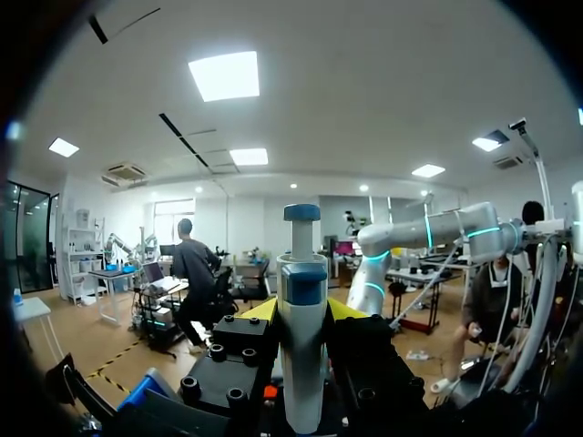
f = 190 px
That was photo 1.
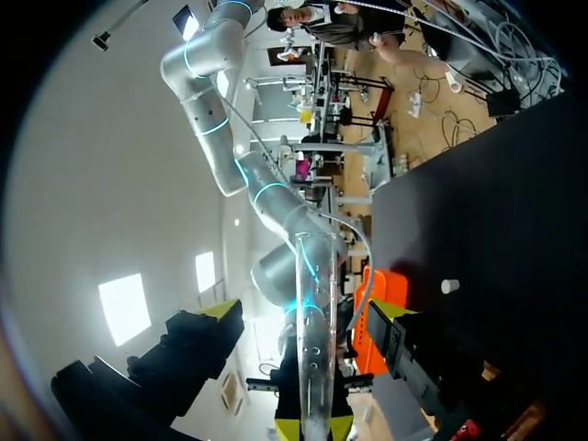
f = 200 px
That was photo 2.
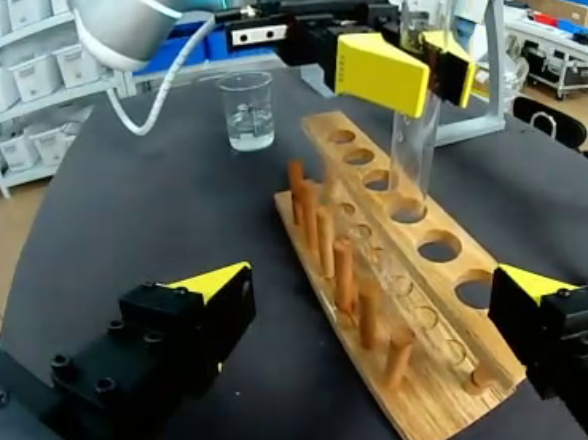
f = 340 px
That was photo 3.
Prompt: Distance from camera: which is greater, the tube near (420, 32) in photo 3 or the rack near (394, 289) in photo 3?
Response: the rack

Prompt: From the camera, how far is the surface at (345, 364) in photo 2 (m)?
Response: 2.50 m

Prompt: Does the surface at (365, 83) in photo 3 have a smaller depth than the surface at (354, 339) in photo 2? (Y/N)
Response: Y

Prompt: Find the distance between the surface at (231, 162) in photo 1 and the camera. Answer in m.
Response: 3.21 m

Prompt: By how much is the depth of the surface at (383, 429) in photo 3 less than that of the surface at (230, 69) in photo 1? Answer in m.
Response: 0.94 m

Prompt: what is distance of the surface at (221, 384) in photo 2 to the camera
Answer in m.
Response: 2.66 m

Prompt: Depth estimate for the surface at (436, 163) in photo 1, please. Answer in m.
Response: 3.08 m

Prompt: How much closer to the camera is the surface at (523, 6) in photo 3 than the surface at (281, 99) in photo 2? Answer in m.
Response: 3.68 m

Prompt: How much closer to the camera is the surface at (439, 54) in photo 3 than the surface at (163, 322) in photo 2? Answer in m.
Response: 1.57 m

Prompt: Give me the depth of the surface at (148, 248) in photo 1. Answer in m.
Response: 3.98 m

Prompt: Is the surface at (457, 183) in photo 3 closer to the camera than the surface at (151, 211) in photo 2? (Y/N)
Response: Y

